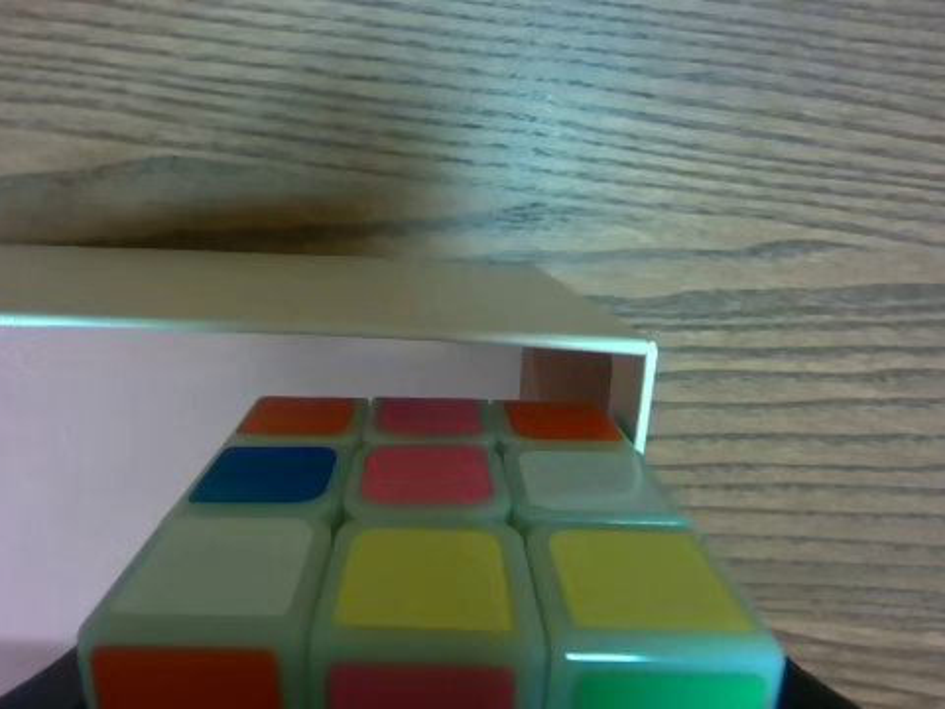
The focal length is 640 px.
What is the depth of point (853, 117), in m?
0.168
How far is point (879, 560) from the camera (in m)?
0.201
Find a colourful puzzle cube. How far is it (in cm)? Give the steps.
Location: (418, 483)
Edge pixels: (347, 484), (506, 484)
Size in the image = 506 - 347 = 159 px
True size ≈ 2.0 cm
Distance = focal length × true size / size in the image = 640 × 2.0 / 159 = 8.1 cm
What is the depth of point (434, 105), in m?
0.166
